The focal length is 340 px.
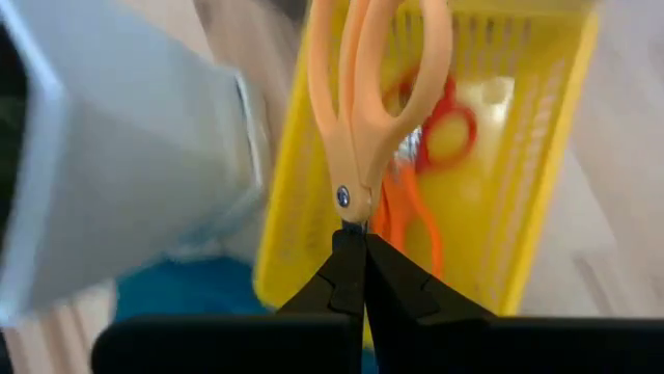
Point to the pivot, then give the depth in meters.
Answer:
(344, 197), 0.106 meters

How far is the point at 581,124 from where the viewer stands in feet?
0.55

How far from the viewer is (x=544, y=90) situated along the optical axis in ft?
0.46

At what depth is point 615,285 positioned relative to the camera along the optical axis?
0.545 ft

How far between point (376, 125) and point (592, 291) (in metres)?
0.16

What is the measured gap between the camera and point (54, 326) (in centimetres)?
30.6

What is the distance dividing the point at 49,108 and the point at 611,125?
0.23 metres

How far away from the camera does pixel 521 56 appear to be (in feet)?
0.50

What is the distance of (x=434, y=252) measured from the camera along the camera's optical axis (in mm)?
165

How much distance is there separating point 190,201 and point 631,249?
21.8 cm

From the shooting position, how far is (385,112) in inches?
3.63

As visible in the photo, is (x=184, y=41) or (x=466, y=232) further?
(x=184, y=41)

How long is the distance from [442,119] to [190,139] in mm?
130

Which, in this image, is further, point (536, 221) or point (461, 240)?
point (461, 240)

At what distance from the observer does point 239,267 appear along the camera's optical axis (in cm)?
21.9

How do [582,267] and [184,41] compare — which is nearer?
[582,267]

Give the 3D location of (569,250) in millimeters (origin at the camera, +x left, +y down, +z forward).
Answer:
(-122, 32, 172)

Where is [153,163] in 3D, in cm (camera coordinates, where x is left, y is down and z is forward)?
(7.1, -1.0, 13.2)
